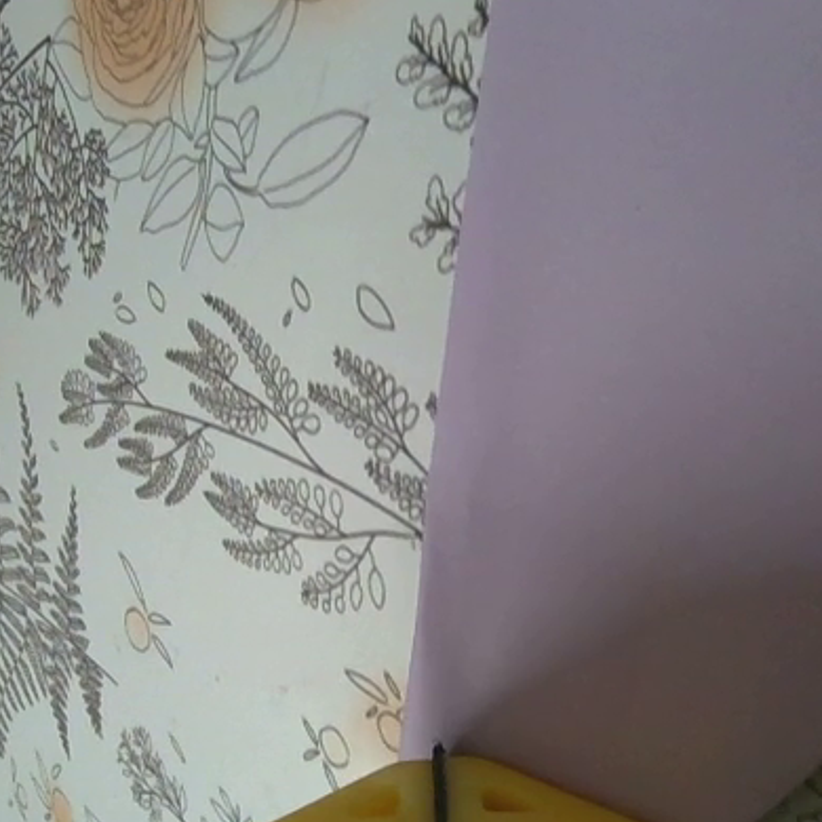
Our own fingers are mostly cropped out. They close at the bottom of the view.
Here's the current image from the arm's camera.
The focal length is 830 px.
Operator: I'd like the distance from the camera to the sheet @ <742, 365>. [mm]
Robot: 66 mm
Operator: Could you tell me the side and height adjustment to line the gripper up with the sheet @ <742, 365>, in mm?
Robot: Right 24 mm / up 53 mm
